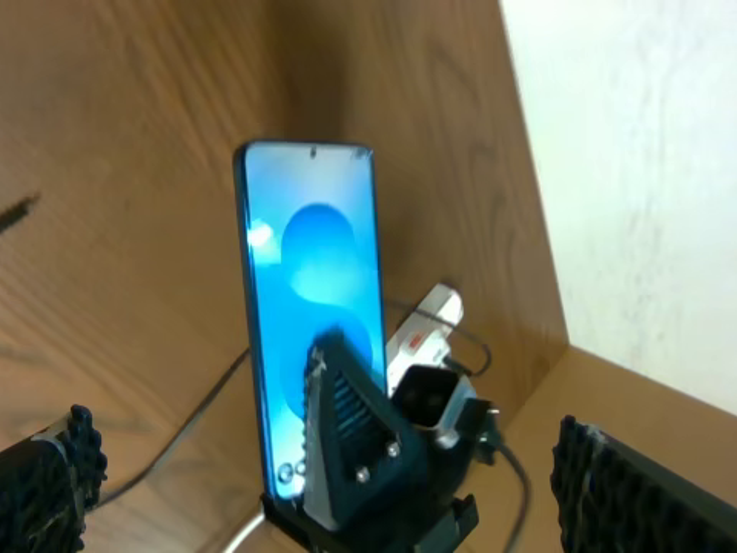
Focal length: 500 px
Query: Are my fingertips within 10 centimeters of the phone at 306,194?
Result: No.
